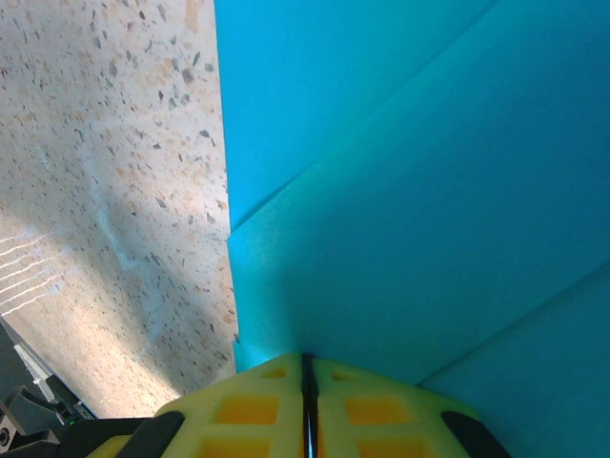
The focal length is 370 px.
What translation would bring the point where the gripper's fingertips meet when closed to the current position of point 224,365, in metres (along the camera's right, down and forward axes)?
(-0.029, 0.010, 0.033)

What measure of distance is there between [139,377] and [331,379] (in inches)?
6.64

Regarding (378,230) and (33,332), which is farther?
(33,332)

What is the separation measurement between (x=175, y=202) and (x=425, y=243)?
68 millimetres

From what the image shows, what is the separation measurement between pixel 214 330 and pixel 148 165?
0.054 metres

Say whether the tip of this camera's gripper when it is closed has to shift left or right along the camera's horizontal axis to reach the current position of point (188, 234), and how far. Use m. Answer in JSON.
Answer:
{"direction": "left", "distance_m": 0.034}

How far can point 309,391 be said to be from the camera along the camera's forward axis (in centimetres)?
7.9

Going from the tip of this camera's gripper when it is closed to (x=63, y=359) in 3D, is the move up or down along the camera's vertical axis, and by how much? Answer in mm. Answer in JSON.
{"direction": "down", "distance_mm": 86}

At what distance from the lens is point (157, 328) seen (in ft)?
0.495

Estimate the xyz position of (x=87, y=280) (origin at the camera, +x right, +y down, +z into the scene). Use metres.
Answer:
(-0.109, 0.023, 0.184)

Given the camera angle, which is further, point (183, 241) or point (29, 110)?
point (29, 110)

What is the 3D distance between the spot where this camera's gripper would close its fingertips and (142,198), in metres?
0.069

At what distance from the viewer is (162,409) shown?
64 millimetres

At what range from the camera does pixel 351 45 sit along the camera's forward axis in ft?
0.167

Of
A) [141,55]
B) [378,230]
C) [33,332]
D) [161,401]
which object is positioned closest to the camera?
[378,230]

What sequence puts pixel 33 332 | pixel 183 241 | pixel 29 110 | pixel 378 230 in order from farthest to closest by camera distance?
pixel 33 332
pixel 29 110
pixel 183 241
pixel 378 230

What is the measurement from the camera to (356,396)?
0.069 m

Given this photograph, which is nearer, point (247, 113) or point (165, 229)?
point (247, 113)

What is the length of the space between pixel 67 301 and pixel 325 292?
0.225 meters

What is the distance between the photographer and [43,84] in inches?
4.65

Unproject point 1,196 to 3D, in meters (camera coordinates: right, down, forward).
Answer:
(-0.182, -0.022, 0.221)

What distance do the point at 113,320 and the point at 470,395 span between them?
0.175 meters

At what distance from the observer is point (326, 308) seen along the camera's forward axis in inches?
2.99

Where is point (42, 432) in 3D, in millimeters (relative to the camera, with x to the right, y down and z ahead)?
(-104, 78, 145)

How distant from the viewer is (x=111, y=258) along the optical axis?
0.148 metres

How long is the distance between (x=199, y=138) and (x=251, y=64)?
2.4 cm

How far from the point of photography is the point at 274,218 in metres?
0.074
